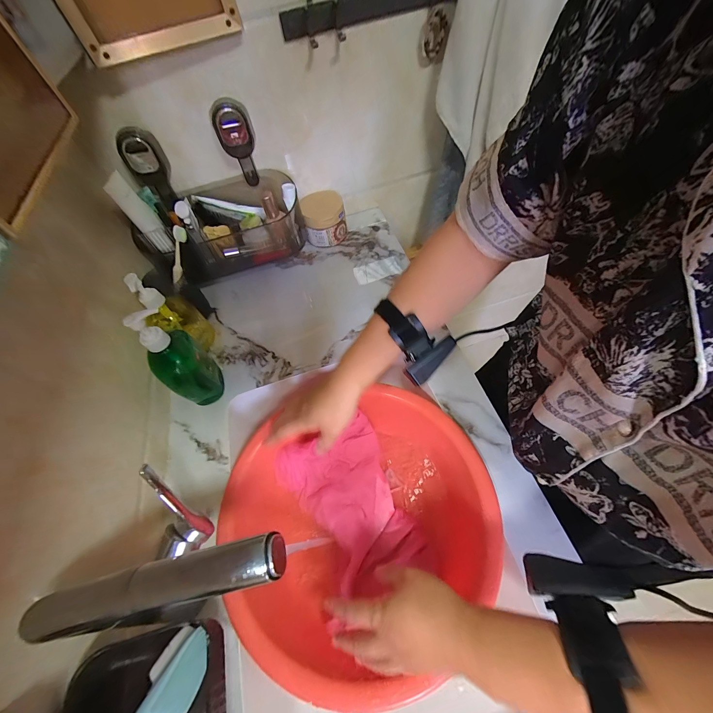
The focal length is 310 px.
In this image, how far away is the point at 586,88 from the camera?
18.4cm

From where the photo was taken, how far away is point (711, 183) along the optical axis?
13.6 centimetres

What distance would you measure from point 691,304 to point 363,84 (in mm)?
624

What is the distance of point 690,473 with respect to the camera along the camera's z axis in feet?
0.739

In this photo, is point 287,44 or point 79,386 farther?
point 287,44

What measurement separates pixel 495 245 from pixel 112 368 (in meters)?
0.534

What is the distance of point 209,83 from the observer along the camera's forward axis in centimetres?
51.1

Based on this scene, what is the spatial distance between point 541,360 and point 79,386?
0.548 m

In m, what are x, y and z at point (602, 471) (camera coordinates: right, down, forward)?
(0.217, 0.101, 0.270)

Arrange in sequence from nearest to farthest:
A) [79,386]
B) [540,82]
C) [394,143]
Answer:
[540,82] → [79,386] → [394,143]

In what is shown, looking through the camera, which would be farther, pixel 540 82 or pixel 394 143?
pixel 394 143

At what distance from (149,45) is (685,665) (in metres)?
0.845

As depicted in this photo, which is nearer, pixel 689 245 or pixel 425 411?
pixel 689 245

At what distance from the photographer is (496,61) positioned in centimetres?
48.6

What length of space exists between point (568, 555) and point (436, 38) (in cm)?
77.4

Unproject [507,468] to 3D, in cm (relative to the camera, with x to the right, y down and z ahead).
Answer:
(20.2, 15.1, 41.2)

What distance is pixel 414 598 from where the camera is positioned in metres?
0.270

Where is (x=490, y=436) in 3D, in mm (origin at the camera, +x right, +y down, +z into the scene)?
(192, 114, 439)

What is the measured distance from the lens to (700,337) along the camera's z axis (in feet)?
0.516

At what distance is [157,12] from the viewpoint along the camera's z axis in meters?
0.523

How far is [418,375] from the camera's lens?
14.73 inches

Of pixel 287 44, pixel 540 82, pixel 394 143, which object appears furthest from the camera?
pixel 394 143

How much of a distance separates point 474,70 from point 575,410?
57.8 cm
